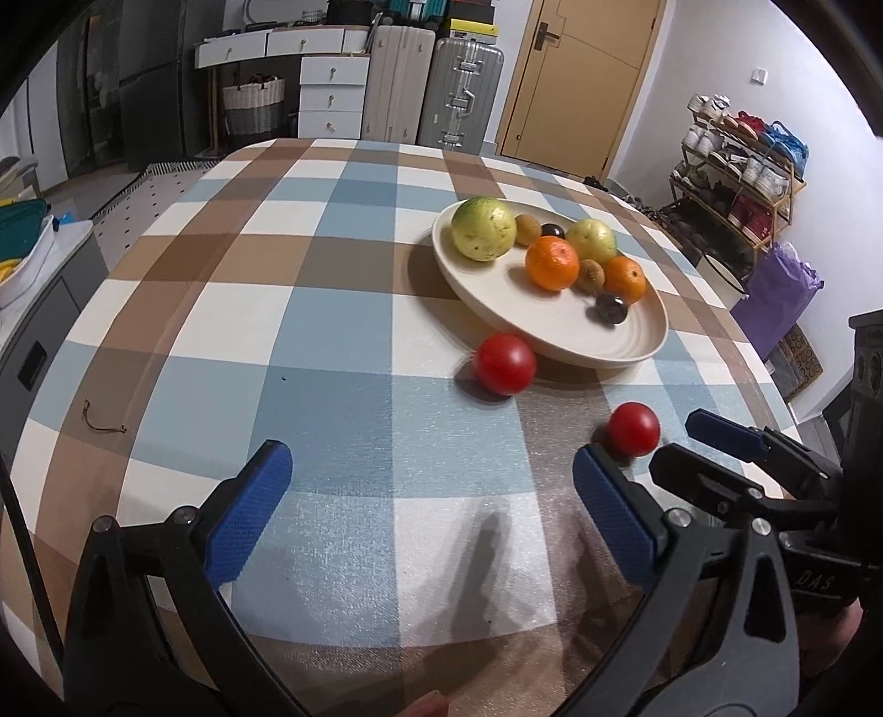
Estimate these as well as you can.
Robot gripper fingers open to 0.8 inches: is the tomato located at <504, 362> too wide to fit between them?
yes

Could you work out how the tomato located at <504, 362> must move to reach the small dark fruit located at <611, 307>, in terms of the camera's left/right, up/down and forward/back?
3.8 inches right, 1.4 inches up, 2.4 inches forward

